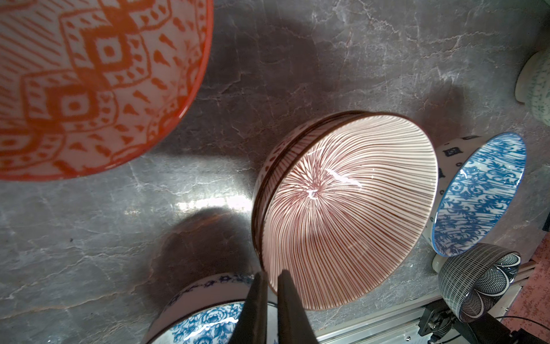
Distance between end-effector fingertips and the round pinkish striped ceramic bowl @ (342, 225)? 7.9 cm
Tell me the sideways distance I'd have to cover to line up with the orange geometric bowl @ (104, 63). 8.6 cm left
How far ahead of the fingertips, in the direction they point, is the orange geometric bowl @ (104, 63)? 4.9 cm
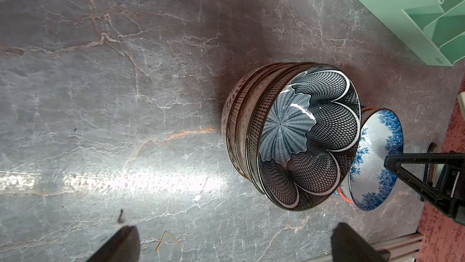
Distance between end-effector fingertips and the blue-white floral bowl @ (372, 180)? 28.8 cm
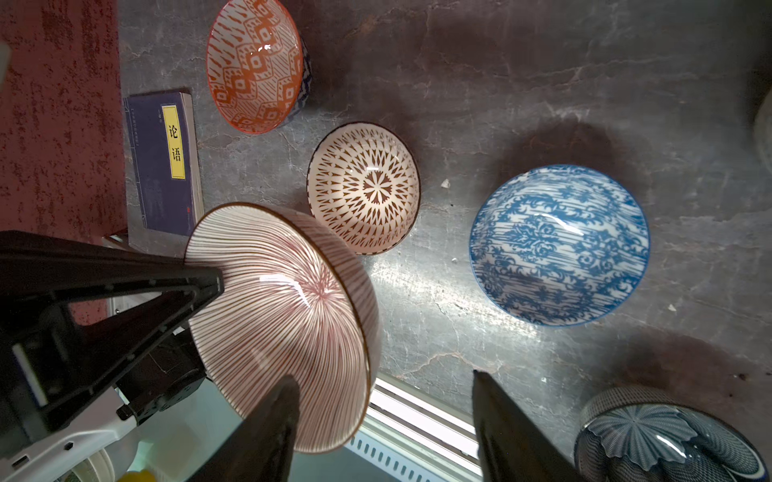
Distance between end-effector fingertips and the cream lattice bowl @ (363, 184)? 22.0 cm
